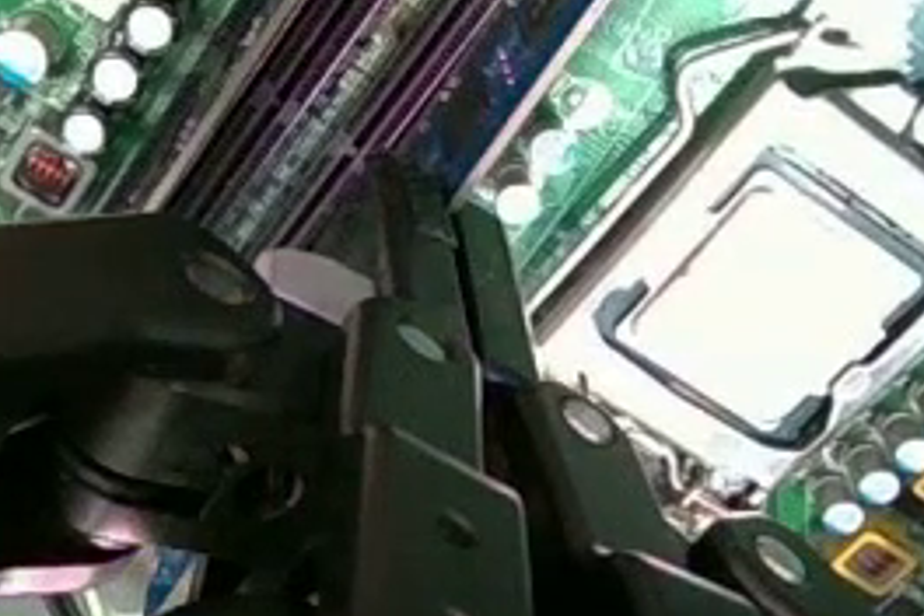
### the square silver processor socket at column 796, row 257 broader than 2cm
yes

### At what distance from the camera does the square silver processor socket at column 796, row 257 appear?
7.7in

